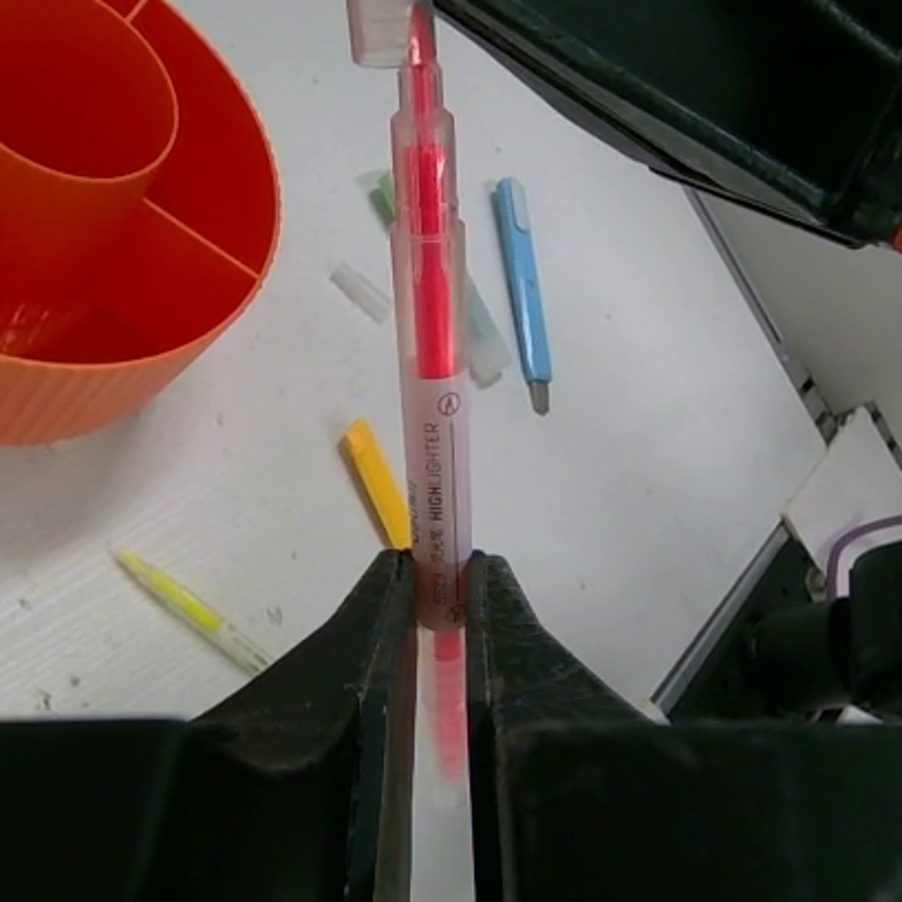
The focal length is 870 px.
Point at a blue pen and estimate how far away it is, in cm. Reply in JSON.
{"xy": [512, 219], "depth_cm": 50.0}
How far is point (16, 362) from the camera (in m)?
0.221
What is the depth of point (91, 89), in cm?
25.5
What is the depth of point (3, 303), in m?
0.269
